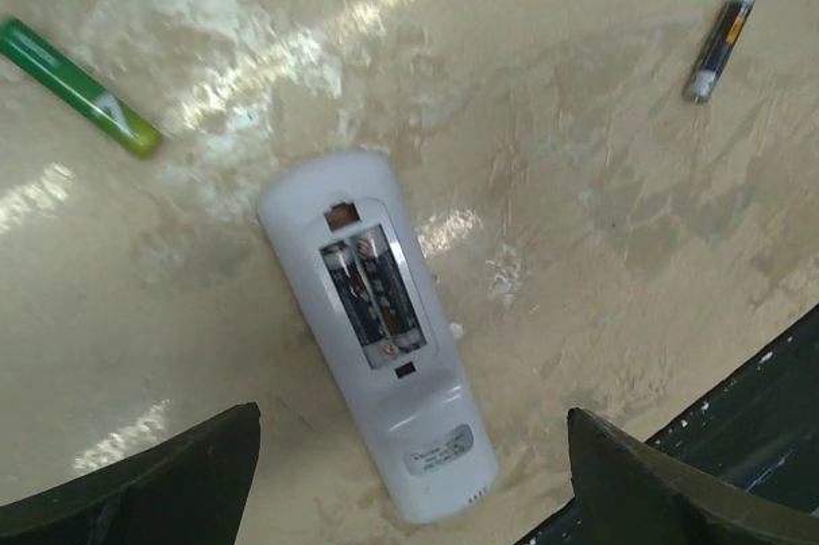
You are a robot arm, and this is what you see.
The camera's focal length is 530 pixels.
Operator: If pixels are streamed from the bottom row upward, does the green battery @ [29, 50] arrive before the dark battery @ [375, 256]?
Robot: no
Operator: Which is horizontally closer to the right edge of the image, the green battery @ [29, 50] or the dark battery @ [375, 256]?
Robot: the dark battery
Operator: Plotting raw top-origin pixel (x, y) centers on a standard y-up chart, which point sits nearer the chart's bottom, the dark battery @ [375, 256] or the green battery @ [29, 50]?
Robot: the green battery
